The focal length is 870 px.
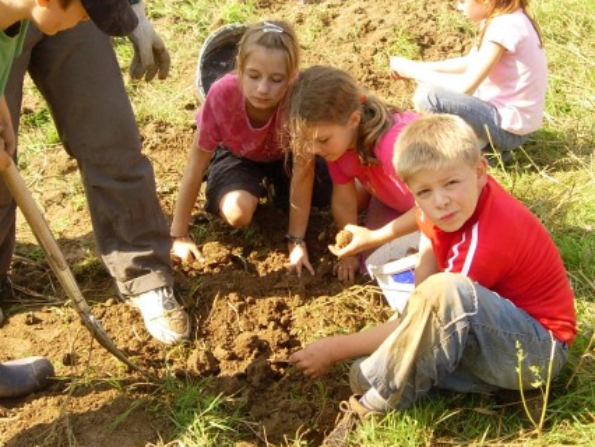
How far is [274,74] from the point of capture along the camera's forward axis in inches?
140

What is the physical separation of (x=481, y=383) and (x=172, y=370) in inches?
45.4

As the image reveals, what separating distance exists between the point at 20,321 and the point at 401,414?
164cm

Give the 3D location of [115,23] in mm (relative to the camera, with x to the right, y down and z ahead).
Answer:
(-500, -550, 2385)

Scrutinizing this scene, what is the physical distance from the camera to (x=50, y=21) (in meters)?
2.32

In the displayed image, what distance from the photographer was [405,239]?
350 centimetres

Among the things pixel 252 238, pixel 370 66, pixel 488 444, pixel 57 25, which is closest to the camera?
pixel 57 25

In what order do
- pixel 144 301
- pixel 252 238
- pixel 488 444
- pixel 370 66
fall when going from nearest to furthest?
pixel 488 444
pixel 144 301
pixel 252 238
pixel 370 66

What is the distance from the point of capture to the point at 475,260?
8.67ft

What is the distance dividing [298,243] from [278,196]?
501mm

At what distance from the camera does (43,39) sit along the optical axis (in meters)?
3.07

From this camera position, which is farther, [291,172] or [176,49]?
[176,49]

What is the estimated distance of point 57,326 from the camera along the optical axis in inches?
139

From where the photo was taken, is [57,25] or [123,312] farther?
[123,312]

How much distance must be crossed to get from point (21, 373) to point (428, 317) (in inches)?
60.1

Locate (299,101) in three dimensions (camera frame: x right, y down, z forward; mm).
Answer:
(8, -468, 3339)

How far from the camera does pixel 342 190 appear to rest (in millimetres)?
3768

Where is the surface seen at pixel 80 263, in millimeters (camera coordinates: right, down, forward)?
(-958, 175, 3846)

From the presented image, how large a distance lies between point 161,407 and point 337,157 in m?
1.20

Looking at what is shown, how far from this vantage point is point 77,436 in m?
3.00

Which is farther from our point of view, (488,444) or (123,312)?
(123,312)

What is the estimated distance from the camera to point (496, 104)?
171 inches

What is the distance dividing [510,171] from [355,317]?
1.37m
